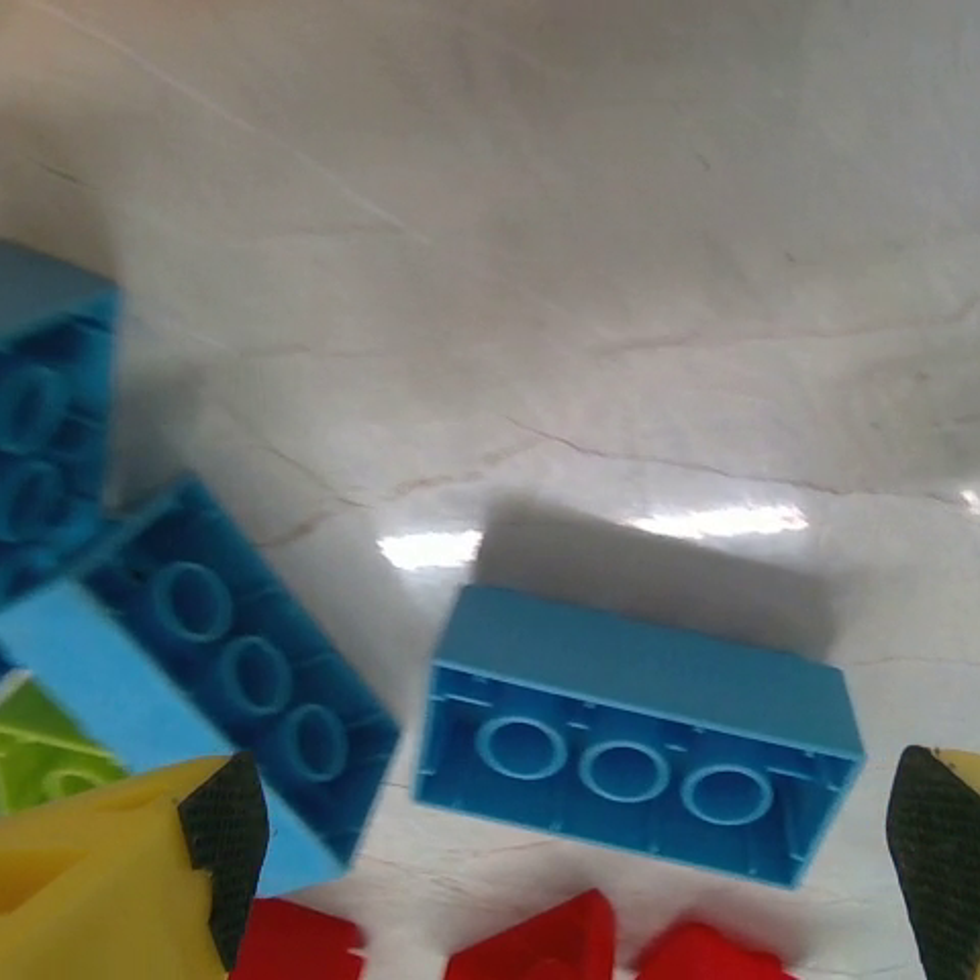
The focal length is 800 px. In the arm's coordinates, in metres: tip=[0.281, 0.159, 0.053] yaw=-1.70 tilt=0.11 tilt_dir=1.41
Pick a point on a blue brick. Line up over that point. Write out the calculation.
Blue brick: pixel (15, 325)
Going straight down, the gripper lands at: (594, 647)
Offset right in the image ≈ -0.072 m
Offset up in the image ≈ 0.048 m
Image right, in the arm's axes = (cos(yaw), sin(yaw)) = (cos(-1.70), sin(-1.70)) = (-0.129, -0.992)
Image up, in the arm's axes = (-sin(yaw), cos(yaw)) = (0.992, -0.129)
Move = offset right · image right + offset up · image up = -0.072 · (-0.129, -0.992) + 0.048 · (0.992, -0.129) = (0.057, 0.065) m
Target = tip + move = (0.281, 0.159) + (0.057, 0.065) = (0.338, 0.224) m
Distance to move = √(0.057² + 0.065²) = 0.086 m
Lined up to begin with (within 0.02 m)? 0.086 ≥ 0.02, so no
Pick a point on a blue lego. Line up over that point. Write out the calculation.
Blue lego: pixel (597, 725)
Going straight down, the gripper lands at: (594, 647)
Offset right in the image ≈ 0.001 m
Offset up in the image ≈ -0.014 m
Image right, in the arm's axes = (cos(yaw), sin(yaw)) = (cos(-1.70), sin(-1.70)) = (-0.129, -0.992)
Image up, in the arm's axes = (-sin(yaw), cos(yaw)) = (0.992, -0.129)
Move = offset right · image right + offset up · image up = 0.001 · (-0.129, -0.992) + (-0.014) · (0.992, -0.129) = (-0.014, 0.001) m
Target = tip + move = (0.281, 0.159) + (-0.014, 0.001) = (0.267, 0.160) m
Distance to move = √((-0.014)² + 0.001²) = 0.014 m
Lined up to begin with (within 0.02 m)? 0.014 < 0.02, so yes
